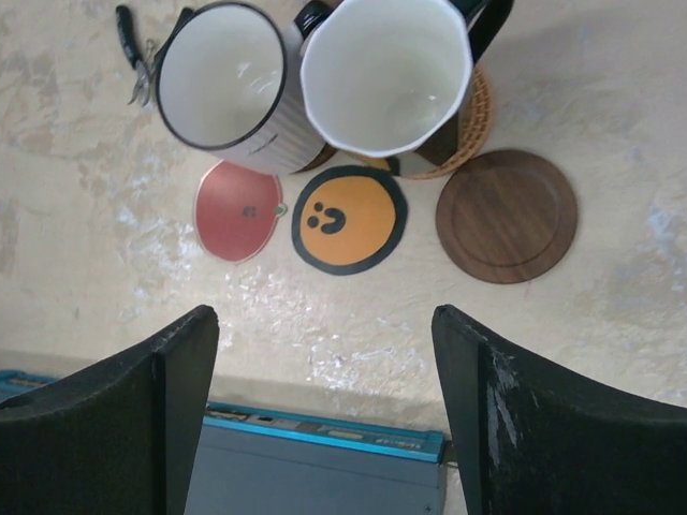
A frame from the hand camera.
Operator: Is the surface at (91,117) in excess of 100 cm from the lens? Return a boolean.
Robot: false
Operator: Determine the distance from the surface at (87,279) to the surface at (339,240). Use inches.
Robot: 10.0 in
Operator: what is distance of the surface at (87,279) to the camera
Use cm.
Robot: 43.2 cm
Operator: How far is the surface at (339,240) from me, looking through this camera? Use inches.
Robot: 14.0 in
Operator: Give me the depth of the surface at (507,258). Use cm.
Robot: 31.5 cm
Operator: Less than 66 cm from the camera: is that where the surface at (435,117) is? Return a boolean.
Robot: true
